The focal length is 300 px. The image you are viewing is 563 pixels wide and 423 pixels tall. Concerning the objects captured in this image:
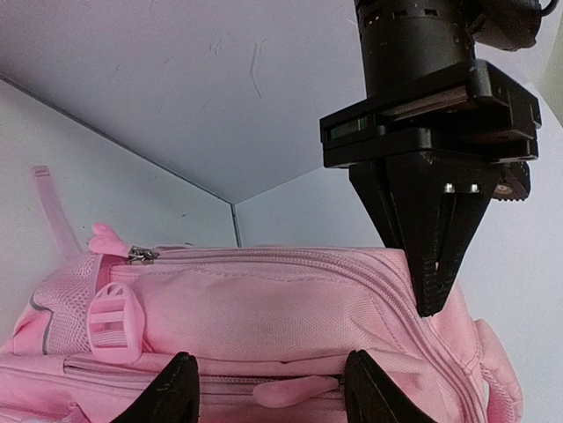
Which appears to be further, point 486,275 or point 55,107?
point 486,275

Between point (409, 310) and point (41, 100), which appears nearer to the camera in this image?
point (409, 310)

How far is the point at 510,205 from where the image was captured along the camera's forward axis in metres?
0.539

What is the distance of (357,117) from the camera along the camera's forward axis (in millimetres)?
131

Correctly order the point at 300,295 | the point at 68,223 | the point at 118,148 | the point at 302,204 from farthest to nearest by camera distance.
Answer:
the point at 302,204, the point at 118,148, the point at 68,223, the point at 300,295

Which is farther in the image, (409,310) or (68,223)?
(68,223)

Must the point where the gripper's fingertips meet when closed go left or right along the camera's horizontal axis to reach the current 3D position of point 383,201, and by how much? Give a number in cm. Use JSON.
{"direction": "right", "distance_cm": 4.7}

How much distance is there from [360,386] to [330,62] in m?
0.513

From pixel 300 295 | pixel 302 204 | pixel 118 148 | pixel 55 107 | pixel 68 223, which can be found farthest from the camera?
pixel 302 204

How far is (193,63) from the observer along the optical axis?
1.384 ft

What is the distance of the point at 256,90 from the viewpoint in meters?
0.506

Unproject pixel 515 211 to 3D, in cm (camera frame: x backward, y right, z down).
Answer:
(-53.0, 53.8, -0.2)

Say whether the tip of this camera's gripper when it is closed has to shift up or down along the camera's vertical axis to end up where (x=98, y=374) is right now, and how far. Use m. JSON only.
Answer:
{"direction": "down", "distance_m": 0.030}

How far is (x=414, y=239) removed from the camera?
115 mm

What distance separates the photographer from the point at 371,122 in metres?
0.123

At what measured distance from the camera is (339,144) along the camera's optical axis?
0.143 metres

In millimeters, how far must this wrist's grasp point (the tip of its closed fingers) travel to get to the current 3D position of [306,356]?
15

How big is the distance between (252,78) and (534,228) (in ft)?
2.184

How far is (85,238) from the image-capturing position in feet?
1.234

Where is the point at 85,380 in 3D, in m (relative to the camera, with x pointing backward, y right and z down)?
(-0.118, -0.097, 0.086)

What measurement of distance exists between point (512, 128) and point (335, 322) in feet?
0.319

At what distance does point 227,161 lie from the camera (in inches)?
26.83

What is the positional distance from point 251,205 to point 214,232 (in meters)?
0.173

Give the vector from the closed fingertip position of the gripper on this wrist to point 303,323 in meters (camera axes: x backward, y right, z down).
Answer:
(-0.016, 0.008, -0.009)

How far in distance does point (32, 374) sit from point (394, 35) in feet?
0.873

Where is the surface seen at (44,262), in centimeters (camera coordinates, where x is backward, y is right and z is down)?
(-30.2, -29.0, 6.3)

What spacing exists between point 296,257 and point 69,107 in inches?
19.86
